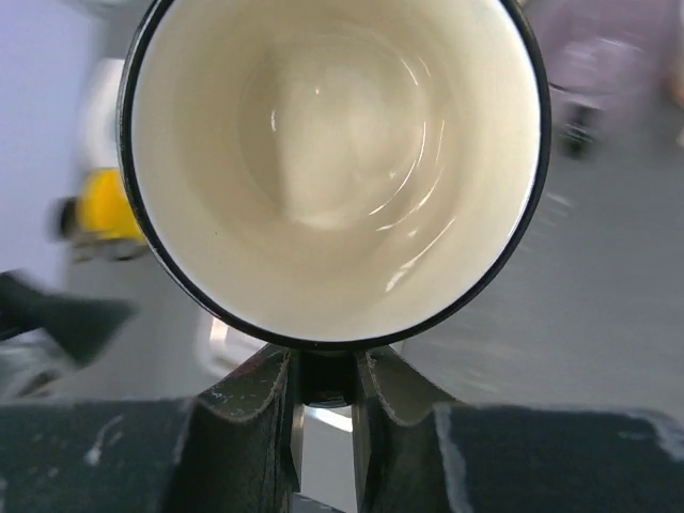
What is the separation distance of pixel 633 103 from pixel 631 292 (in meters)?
0.15

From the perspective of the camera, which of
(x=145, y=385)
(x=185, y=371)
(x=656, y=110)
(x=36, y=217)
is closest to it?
(x=656, y=110)

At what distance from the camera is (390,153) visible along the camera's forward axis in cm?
12.7

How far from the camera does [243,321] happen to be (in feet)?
0.33

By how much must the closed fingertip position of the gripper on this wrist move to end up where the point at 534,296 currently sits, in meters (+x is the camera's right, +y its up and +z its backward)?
(0.165, -0.010, -0.200)

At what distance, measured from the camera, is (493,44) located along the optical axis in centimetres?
9.4

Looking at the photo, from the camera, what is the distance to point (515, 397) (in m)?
0.35

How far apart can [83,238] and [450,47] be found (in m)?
0.62

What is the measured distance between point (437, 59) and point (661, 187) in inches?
11.81

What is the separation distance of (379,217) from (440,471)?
0.10 metres

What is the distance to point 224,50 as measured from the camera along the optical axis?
4.06 inches

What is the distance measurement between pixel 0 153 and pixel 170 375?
1.620ft

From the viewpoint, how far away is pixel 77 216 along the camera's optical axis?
1.861 feet

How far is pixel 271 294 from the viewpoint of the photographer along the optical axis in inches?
4.27

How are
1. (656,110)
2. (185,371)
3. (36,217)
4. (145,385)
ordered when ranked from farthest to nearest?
(36,217) → (145,385) → (185,371) → (656,110)

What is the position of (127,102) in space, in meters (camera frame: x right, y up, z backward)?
(-0.045, 0.034, -0.088)

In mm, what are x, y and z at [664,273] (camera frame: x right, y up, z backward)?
(240, -10, -308)

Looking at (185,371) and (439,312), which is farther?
(185,371)

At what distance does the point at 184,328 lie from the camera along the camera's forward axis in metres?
0.55

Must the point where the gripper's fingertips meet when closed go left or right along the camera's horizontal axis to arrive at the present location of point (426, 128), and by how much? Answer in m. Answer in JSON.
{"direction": "right", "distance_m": 0.029}

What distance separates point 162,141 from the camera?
0.10 metres

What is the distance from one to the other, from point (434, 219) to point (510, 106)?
0.04 meters

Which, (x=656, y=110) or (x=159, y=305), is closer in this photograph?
(x=656, y=110)

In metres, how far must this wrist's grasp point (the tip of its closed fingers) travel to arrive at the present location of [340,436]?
0.32

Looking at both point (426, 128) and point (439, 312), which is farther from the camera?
point (426, 128)

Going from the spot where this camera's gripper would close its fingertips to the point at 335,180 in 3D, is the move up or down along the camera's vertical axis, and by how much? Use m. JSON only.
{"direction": "up", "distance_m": 0.045}

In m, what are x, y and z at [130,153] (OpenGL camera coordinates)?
(-0.046, 0.023, -0.091)
